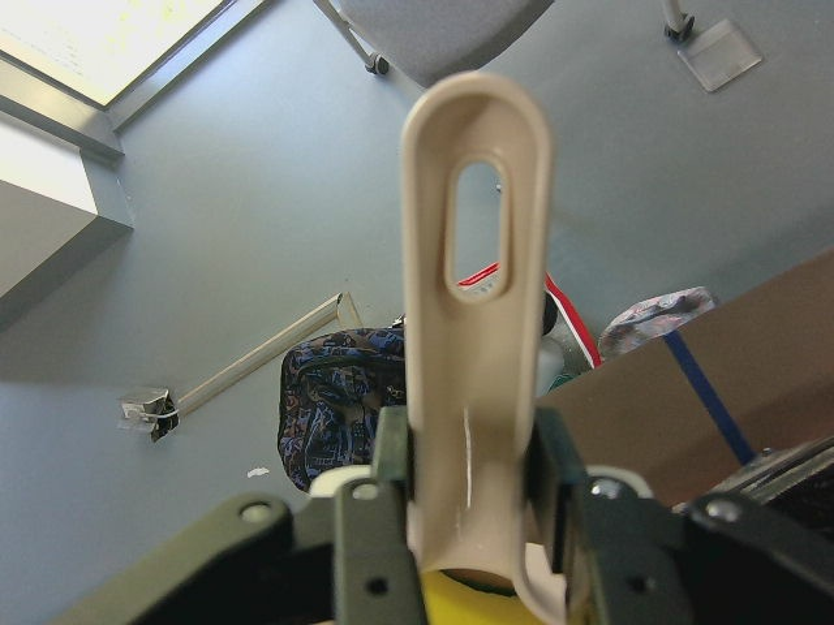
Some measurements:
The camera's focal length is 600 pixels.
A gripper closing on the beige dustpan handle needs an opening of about 3.0 cm.
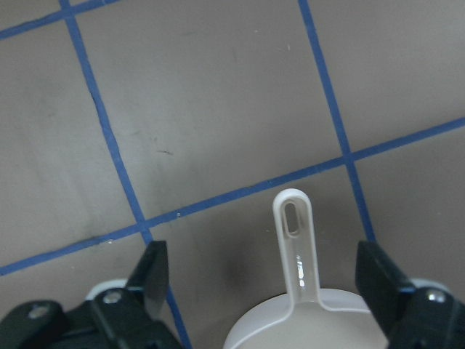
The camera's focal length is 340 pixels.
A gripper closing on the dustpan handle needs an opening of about 3.9 cm.
